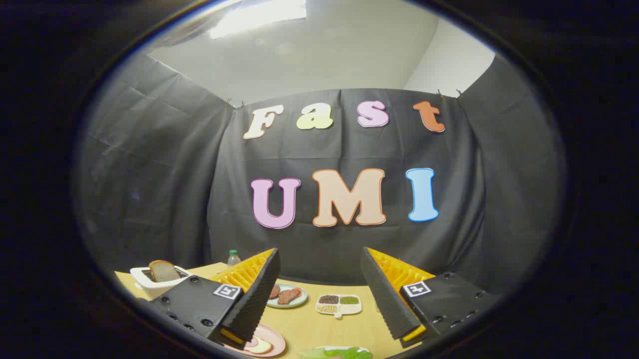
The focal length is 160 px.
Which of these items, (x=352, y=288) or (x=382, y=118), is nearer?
(x=352, y=288)

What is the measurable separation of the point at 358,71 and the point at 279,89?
1009mm

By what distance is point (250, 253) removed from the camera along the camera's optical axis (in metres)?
0.790

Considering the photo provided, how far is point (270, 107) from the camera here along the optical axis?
1043 mm

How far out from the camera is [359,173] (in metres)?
0.810

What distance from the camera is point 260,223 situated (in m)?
0.819

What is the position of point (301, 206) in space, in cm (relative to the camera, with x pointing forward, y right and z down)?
(81.0, -11.1, 11.9)

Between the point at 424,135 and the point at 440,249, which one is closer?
the point at 440,249

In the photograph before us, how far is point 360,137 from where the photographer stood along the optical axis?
862 millimetres

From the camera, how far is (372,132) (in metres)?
0.858

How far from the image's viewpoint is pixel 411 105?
863 millimetres

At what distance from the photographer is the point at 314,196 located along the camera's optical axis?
81.3cm

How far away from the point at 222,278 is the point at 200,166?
3.448 ft

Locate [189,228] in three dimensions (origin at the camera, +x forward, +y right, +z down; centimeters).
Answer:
(70.6, -81.2, 29.3)

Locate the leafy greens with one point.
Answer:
(336, 353)

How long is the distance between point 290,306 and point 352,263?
0.396 meters

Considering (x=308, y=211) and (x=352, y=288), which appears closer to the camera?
(x=352, y=288)

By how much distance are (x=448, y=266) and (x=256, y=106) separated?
1.808 metres
